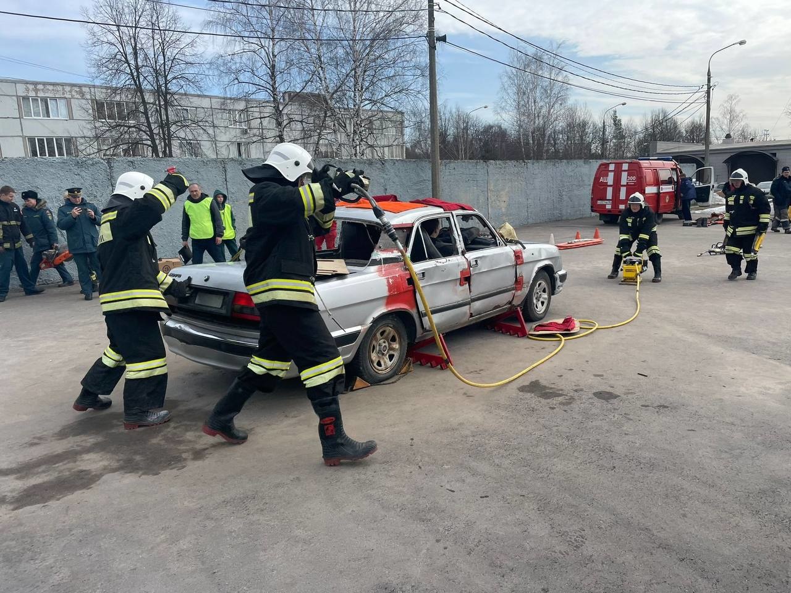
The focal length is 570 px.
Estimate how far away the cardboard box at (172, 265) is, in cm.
791.6
